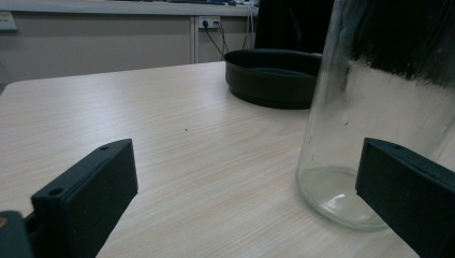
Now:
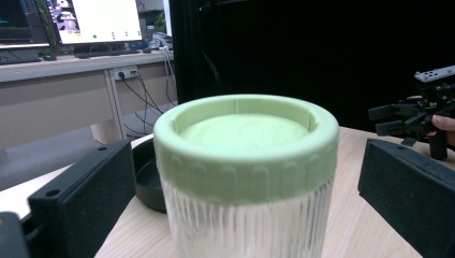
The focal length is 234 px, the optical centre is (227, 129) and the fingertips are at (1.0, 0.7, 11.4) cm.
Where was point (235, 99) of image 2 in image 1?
out of view
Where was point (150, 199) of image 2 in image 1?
[247, 85]
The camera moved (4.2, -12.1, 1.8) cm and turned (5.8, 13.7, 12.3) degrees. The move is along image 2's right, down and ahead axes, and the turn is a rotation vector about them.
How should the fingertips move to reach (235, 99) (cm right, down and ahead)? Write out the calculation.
In image 1: out of view, so can't triangulate
Depth by eye ≈ 13.5 cm
Right of the camera = (x - centre x) * depth / focal length = (235 - 227) * 13.5 / 234 = 0.5 cm
Down from the camera = (y - centre y) * depth / focal length = (99 - 129) * 13.5 / 234 = -1.7 cm
Offset = (right, down, depth) - fingertips = (0.5, -1.7, 13.5) - (1.0, 0.7, 11.4) = (-0.5, -2.4, 2.1) cm
Between the fingers? no
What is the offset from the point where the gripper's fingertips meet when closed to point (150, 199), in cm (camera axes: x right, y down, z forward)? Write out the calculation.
In image 1: (247, 85)
Lens distortion: small
Without the rotation = (247, 85) rotated by (-5.8, -13.7, -12.3) degrees = (184, 111)
Shift in y = 111 - 199 = -88 px
Pixels from centre = 111 - 129 = -18 px
Depth = (focal length * move down - pixels from centre * move ahead) / shift = (234 * (-12.1) - (-18) * 1.8) / (-88) = (-2831.4 - (-32.4)) / (-88) = -2799 / (-88) = 31.8 cm
Right of the camera = (x - centre x) * depth / focal length = (150 - 227) * 31.8 / 234 = -10.5 cm
Down from the camera = (y - centre y) * depth / focal length = (199 - 129) * 31.8 / 234 = 9.5 cm
Offset = (right, down, depth) - fingertips = (-10.5, 9.5, 31.8) - (1.0, 0.7, 11.4) = (-11.5, 8.8, 20.4) cm
Between the fingers? no
